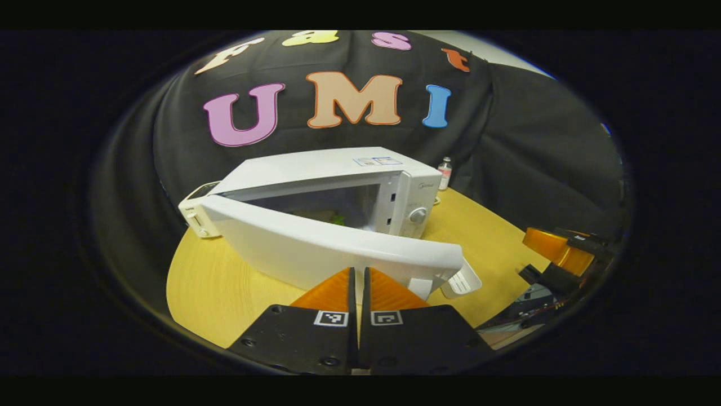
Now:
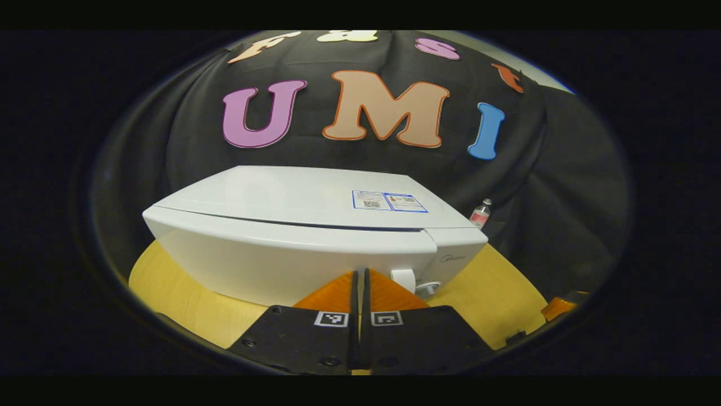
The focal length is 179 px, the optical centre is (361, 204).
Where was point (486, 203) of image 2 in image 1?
[446, 160]
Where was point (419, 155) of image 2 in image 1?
[384, 131]
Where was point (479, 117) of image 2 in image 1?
[428, 96]
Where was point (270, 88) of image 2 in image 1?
[251, 92]
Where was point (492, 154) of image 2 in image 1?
[444, 123]
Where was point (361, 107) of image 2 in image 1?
[334, 100]
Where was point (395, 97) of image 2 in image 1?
[359, 89]
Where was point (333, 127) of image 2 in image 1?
[315, 119]
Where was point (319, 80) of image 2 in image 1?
[294, 82]
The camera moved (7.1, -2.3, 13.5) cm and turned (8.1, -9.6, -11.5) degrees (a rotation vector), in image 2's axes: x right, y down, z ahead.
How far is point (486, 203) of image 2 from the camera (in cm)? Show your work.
In image 1: (446, 160)
Lens distortion: too large to triangulate
Depth by eye ~ 51.2 cm
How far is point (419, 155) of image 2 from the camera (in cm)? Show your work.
In image 1: (384, 131)
Lens distortion: too large to triangulate
Depth by eye ~ 51.8 cm
